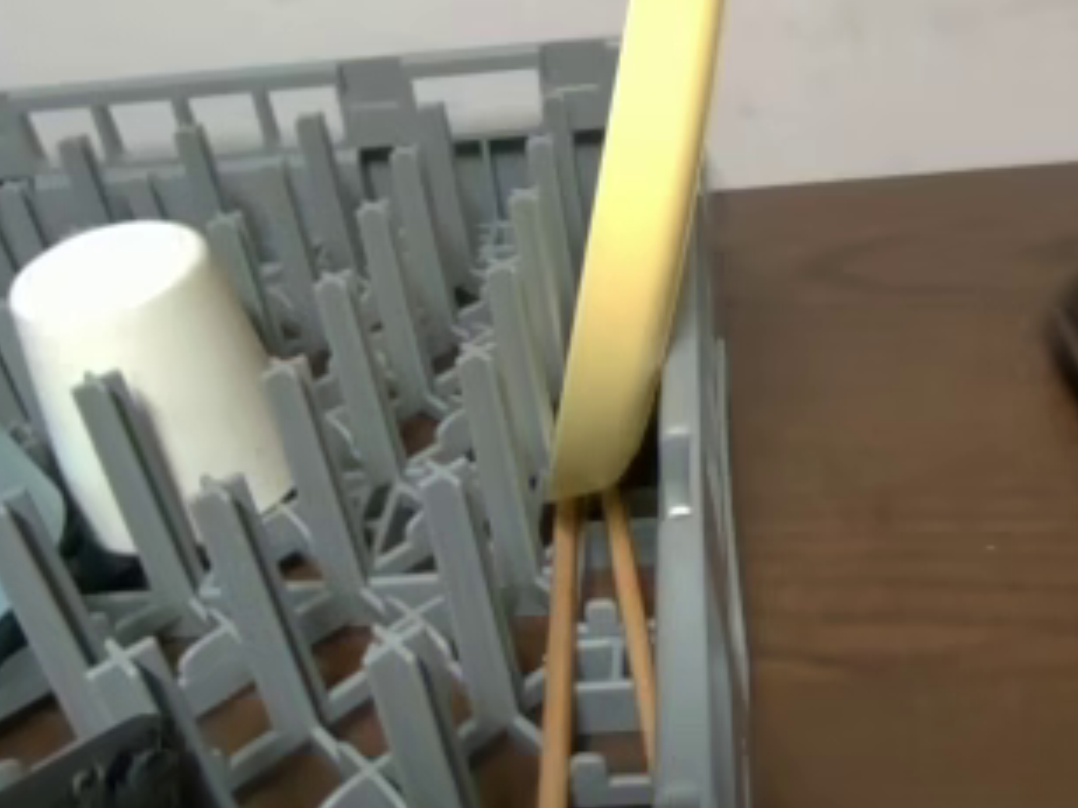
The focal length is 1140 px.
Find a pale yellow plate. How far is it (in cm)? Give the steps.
Location: (663, 82)
Edge pixels: (601, 180), (690, 195)
Span in pixels = √((690 − 601)² + (195 − 180)²) = 90 px
True span ≈ 2.0 cm
Depth = focal length × true span / span in pixels = 1140 × 2.0 / 90 = 25.3 cm
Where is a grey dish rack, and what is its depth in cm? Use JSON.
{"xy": [390, 222], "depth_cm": 39.9}
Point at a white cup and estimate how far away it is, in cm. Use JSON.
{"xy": [120, 302], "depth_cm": 32.0}
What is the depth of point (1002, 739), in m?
0.294
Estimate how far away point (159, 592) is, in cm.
33.7
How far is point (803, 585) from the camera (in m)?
0.350
